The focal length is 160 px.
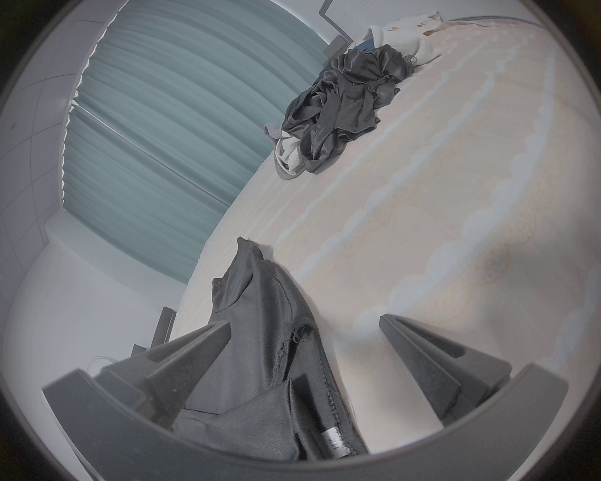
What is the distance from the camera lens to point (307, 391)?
0.087 metres

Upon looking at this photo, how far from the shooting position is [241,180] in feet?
4.700

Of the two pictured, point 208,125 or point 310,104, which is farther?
point 208,125

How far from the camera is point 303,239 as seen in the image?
188 millimetres

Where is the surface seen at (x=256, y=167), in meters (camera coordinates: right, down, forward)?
(-0.397, -0.664, 1.389)

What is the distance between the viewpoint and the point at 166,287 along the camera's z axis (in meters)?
1.910

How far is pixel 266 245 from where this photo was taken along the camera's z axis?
262mm

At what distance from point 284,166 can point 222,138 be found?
128.3 cm

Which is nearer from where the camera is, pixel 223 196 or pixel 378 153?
pixel 378 153

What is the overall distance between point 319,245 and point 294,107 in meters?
0.256

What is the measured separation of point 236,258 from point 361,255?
0.944 ft

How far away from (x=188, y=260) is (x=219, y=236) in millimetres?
1515

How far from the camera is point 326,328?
0.357 feet

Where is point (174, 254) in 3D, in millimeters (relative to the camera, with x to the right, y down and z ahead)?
(-1636, 183, 1799)

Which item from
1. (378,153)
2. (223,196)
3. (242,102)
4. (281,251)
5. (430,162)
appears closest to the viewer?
(430,162)

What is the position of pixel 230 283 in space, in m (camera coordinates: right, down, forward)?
(-0.133, 0.081, 0.290)

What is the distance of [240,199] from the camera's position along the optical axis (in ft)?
2.926

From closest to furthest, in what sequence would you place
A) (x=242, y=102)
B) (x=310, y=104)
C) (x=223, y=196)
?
(x=310, y=104), (x=242, y=102), (x=223, y=196)

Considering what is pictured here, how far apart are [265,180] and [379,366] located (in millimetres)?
608

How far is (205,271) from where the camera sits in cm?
64.5

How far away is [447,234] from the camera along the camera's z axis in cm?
7.5

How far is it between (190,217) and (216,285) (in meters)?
1.616

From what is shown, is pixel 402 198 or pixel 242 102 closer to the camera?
pixel 402 198
